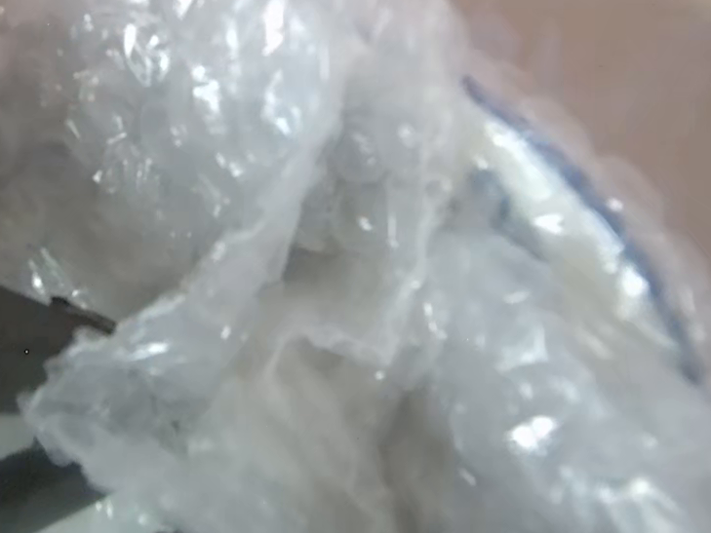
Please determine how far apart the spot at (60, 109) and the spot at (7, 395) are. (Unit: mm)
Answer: around 43 mm
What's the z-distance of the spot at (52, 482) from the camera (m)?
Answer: around 0.091 m
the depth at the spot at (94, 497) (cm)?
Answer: around 9.9 cm
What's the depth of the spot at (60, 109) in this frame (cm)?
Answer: around 9.5 cm
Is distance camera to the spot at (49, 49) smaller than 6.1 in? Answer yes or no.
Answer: yes
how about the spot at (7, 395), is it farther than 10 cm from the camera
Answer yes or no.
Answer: no
